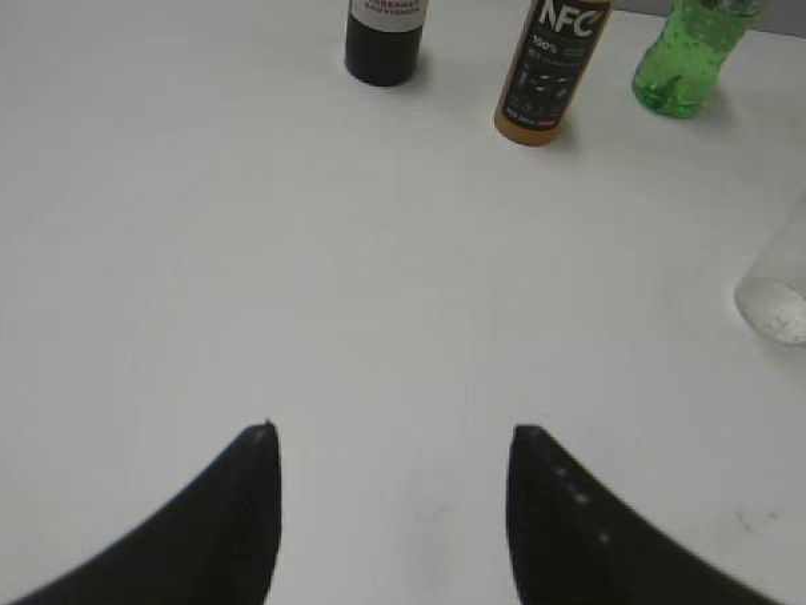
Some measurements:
To grasp the bottle @ <561, 32>, the jaws have to slide right.
The forward offset of the bottle @ <561, 32> from the gripper's fingertips along the gripper's axis is 374 mm.
Seen from the wrist camera, the bottle @ <561, 32> sits off the gripper axis vertically, at 86 mm up.
